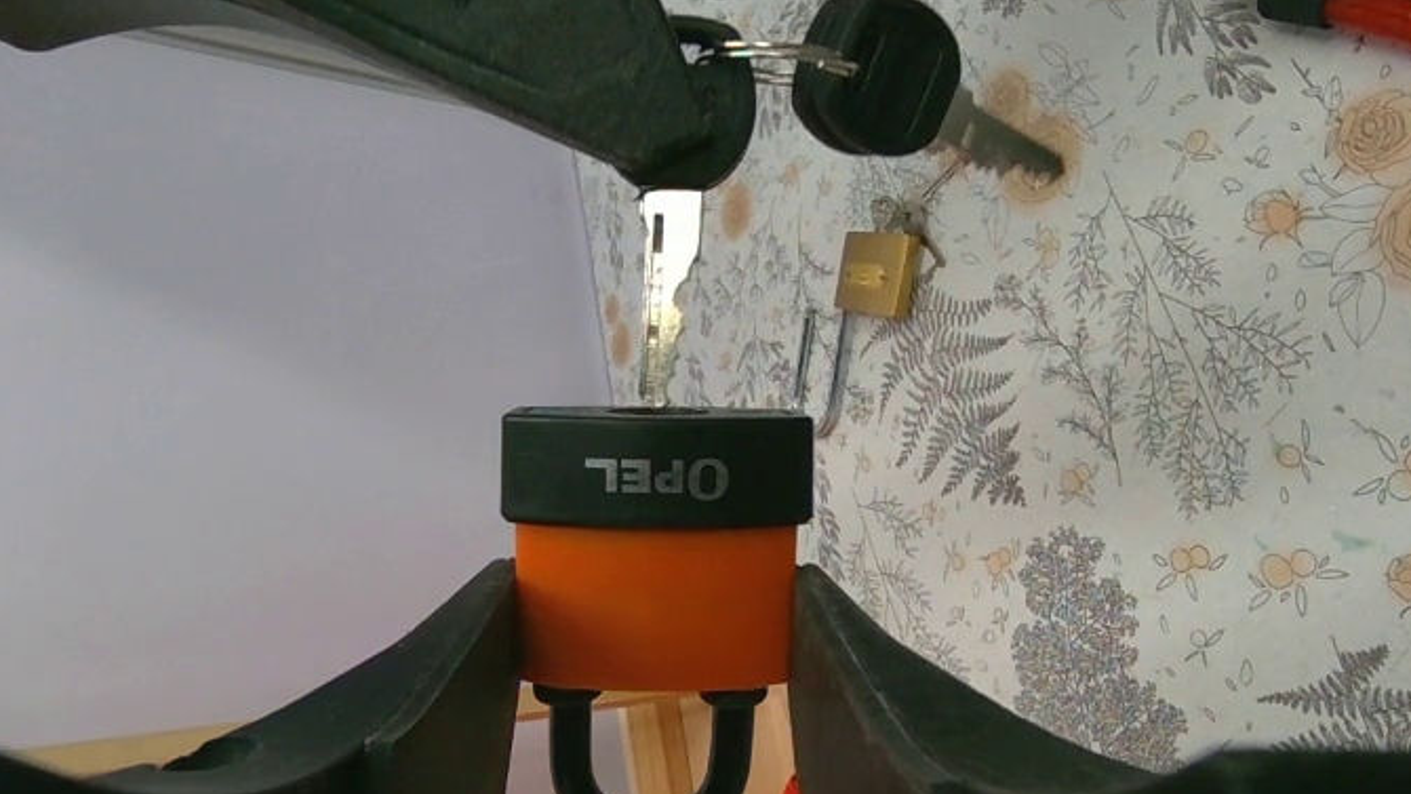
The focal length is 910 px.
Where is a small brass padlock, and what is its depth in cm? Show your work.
Position in the image: (881, 253)
Edge pixels: (871, 314), (886, 233)
Span in the image = sqrt((886 - 871)^2 + (314 - 233)^2) = 82 px
Physical span ≈ 4.5 cm
Distance = focal length * physical span / span in the image = 910 * 4.5 / 82 = 49.9 cm
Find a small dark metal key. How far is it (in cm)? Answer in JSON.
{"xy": [893, 110], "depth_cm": 13.3}
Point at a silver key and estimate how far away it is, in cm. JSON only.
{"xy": [670, 205], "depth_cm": 12.8}
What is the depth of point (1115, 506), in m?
0.393
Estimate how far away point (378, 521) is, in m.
0.725
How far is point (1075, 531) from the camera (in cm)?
40.9
